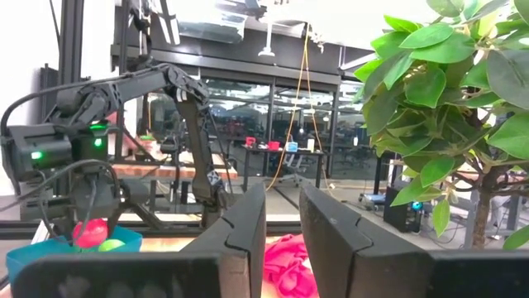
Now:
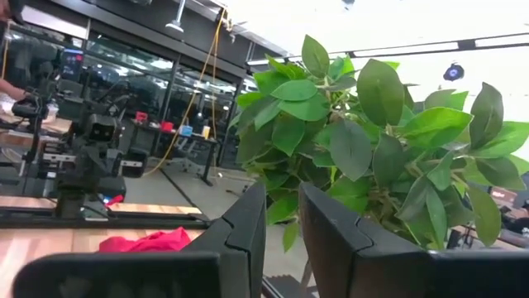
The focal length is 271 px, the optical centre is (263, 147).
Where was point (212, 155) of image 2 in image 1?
[321, 167]
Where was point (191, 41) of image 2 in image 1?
[283, 63]
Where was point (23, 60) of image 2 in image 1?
[160, 114]
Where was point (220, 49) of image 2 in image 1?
[311, 62]
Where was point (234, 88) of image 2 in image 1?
[331, 97]
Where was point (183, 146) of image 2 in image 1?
[291, 163]
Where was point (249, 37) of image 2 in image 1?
[337, 43]
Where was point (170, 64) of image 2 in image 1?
[267, 88]
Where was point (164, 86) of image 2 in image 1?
[265, 110]
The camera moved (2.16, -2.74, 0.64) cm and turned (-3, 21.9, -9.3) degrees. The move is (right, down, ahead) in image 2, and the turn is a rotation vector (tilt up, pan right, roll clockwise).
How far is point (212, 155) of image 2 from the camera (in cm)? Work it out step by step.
In image 1: (321, 167)
Lens distortion: small
Without the rotation = (321, 167) rotated by (3, -21.9, 9.3) degrees = (214, 153)
Shift in x = 214 - 212 = 2 px, too small to triangulate
Depth ~ 485.7 cm
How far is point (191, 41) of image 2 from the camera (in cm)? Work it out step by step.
In image 1: (283, 63)
Lens distortion: small
Without the rotation = (283, 63) rotated by (3, -21.9, 9.3) degrees = (192, 40)
Shift in x = 192 - 191 = 1 px, too small to triangulate
Depth ~ 430.0 cm
